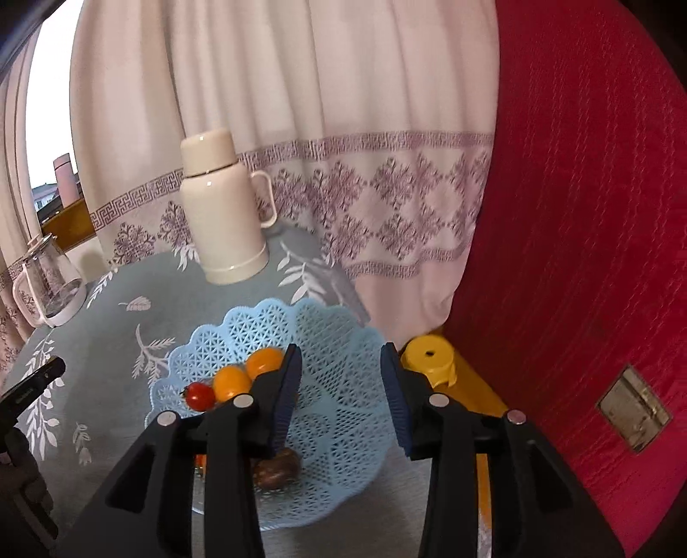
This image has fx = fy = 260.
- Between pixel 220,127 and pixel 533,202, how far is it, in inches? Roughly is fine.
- ~36 inches
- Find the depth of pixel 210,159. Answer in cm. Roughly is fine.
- ~32 centimeters
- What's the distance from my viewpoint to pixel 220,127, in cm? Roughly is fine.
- ~50 centimeters
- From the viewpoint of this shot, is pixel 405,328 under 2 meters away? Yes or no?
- yes
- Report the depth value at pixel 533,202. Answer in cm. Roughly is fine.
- ~65 centimeters
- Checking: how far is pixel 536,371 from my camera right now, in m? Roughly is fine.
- ~0.69 meters
